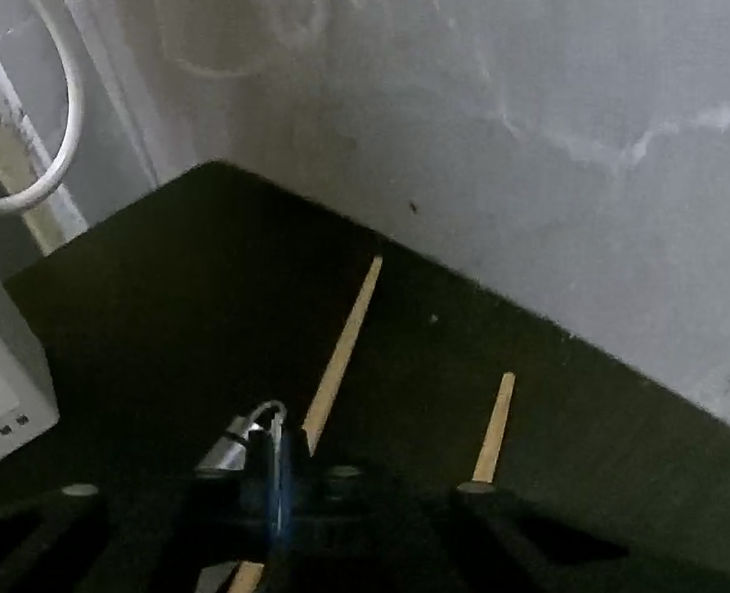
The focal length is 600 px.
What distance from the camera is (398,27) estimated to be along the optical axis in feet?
0.67

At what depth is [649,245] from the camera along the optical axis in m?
0.17

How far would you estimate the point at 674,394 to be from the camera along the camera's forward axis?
189 mm

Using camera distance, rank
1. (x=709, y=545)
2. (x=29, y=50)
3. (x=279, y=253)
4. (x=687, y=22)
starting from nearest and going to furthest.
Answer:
(x=687, y=22) → (x=709, y=545) → (x=279, y=253) → (x=29, y=50)

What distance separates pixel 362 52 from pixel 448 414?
141mm

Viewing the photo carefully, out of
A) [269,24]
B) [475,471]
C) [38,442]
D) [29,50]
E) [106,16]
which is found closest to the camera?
[475,471]

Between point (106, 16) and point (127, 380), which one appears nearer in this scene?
point (127, 380)

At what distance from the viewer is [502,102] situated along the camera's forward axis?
189 mm

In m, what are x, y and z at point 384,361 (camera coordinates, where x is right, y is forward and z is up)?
(0.008, 0.232, -0.025)

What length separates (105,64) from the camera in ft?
1.71

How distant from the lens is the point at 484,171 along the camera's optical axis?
21.6 centimetres

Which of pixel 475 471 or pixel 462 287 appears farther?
pixel 462 287

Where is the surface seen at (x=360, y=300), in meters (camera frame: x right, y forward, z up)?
(-0.002, 0.261, -0.002)

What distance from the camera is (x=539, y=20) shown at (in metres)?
0.16

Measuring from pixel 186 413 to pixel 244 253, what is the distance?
0.10 m

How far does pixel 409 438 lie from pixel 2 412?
17.1 centimetres

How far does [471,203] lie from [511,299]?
4.3 cm

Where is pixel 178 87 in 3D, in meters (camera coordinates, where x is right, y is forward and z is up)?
(-0.132, 0.409, 0.153)

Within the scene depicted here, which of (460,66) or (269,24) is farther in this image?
(269,24)

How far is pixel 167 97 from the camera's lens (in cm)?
43.8

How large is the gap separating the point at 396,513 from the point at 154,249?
28.5cm

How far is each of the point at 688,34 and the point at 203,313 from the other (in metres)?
0.23

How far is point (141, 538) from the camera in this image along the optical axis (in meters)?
0.07
